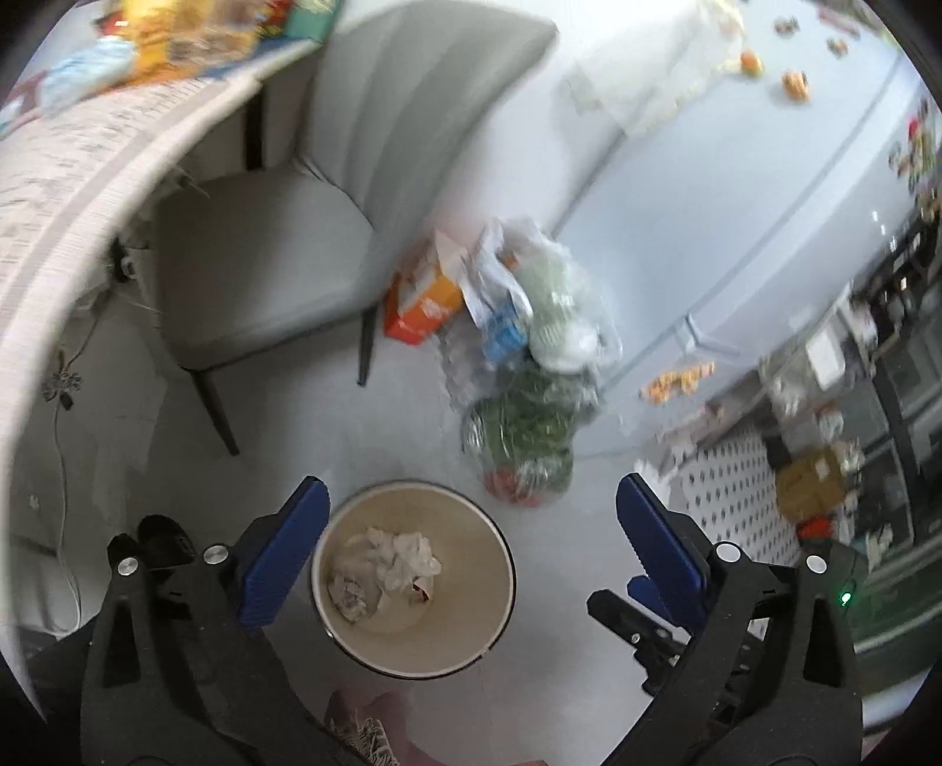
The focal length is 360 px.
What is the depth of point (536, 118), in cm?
69.1
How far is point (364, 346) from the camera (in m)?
0.79
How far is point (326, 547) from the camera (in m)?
0.34
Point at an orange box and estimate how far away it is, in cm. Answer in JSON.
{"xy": [423, 296], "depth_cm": 89.5}
